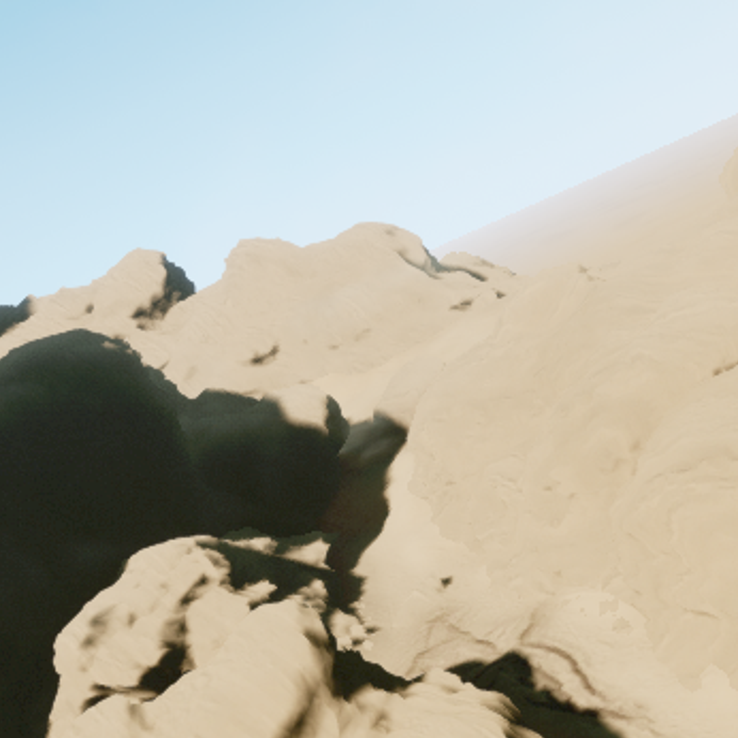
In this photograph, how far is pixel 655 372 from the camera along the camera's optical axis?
35115mm

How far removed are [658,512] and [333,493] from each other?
4277 cm

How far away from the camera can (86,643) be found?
37792mm

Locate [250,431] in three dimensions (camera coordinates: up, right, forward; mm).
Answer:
(-6998, -12307, 71161)

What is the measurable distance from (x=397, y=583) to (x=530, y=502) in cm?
1414

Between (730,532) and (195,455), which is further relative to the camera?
(195,455)

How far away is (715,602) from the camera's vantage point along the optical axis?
26370mm

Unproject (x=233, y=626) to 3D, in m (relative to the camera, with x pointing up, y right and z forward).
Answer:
(-15.93, -8.34, 40.05)

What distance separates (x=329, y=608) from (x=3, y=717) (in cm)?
2144

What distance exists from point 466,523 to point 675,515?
24.9m

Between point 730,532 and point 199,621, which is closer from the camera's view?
point 730,532

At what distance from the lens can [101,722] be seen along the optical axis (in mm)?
24307

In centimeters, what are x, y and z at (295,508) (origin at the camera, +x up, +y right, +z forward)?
(-1411, -725, 6614)

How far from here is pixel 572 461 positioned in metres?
38.7

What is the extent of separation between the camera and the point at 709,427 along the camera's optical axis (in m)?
29.4

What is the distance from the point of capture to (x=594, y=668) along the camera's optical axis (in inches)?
1286

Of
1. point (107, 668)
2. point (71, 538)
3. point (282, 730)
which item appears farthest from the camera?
point (71, 538)

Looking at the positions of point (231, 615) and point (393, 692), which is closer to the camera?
point (393, 692)

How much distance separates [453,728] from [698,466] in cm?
1510

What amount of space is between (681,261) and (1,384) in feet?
183

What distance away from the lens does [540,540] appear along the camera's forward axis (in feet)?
137

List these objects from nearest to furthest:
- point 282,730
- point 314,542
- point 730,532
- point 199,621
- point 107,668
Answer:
point 282,730 < point 730,532 < point 107,668 < point 199,621 < point 314,542

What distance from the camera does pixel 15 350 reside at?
62.9 metres
